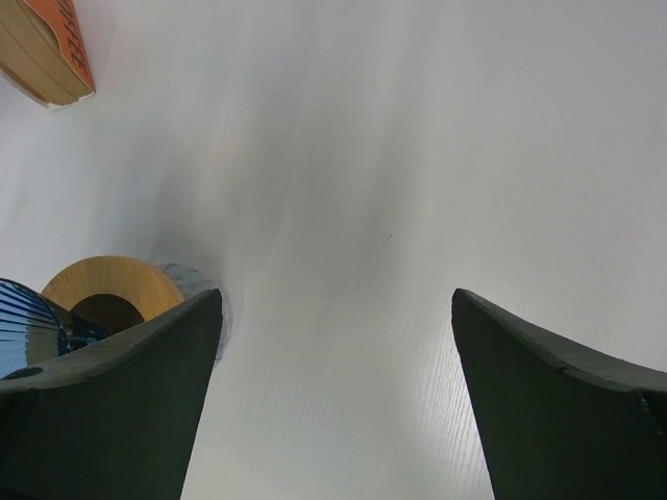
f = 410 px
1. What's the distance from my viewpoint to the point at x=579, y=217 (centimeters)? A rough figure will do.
33
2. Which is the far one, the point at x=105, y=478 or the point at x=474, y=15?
point at x=474, y=15
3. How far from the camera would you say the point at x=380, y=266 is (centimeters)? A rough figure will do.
35
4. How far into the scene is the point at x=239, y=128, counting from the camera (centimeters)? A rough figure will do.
38
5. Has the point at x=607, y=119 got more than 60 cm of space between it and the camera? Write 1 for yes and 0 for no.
0
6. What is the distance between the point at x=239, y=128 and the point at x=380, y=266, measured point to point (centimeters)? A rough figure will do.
18
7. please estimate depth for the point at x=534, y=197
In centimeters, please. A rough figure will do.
33
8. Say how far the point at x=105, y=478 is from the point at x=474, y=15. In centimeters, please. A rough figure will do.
41
